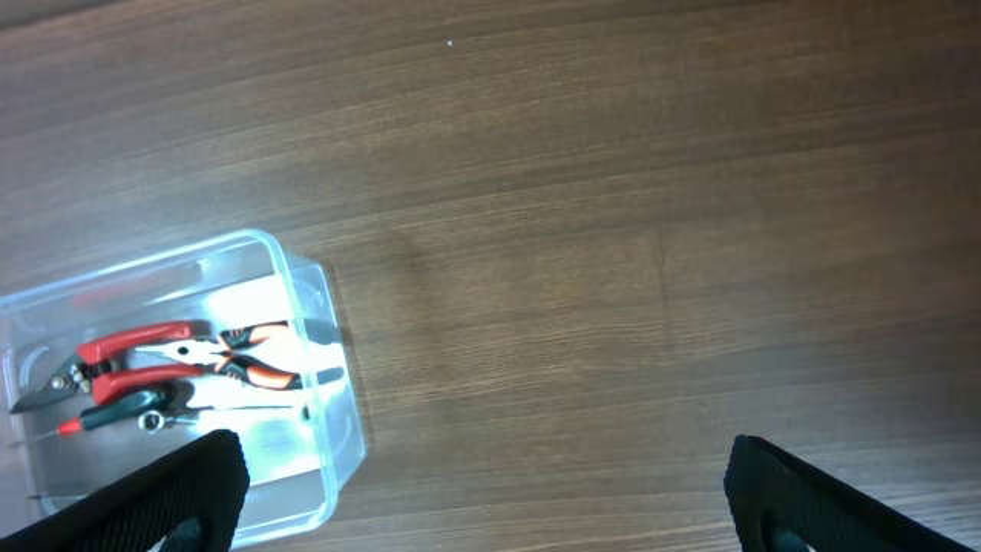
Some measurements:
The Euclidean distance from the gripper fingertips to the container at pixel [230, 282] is 372 mm.
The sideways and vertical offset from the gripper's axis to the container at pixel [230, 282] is 210 mm to the left and 102 mm down.
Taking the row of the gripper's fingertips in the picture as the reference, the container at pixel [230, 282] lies above it.
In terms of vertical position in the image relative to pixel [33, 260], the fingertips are further down.
